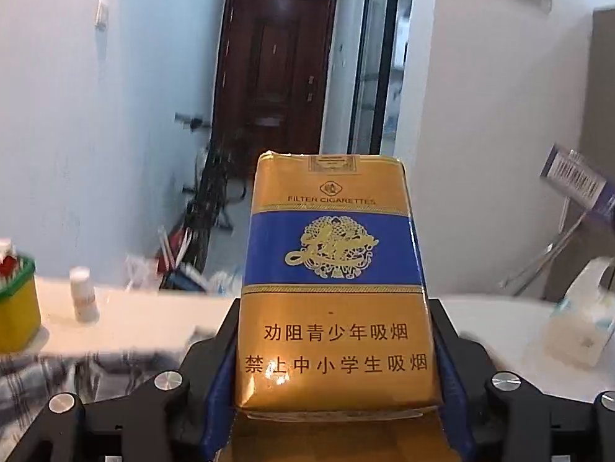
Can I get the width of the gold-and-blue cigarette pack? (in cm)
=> Something like 5.0 centimeters.
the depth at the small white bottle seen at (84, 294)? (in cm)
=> About 38.9 centimeters.
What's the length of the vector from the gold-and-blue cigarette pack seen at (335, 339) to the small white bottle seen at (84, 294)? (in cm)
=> approx 43.7 centimeters
